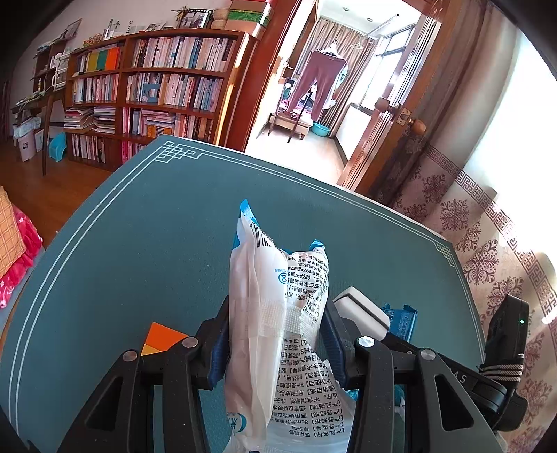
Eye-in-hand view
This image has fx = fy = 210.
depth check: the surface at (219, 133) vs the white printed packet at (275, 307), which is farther the surface at (219, 133)
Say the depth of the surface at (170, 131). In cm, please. about 108.7 cm
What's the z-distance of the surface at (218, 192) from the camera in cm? about 29.1 cm
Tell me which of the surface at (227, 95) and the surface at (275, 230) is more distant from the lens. the surface at (227, 95)
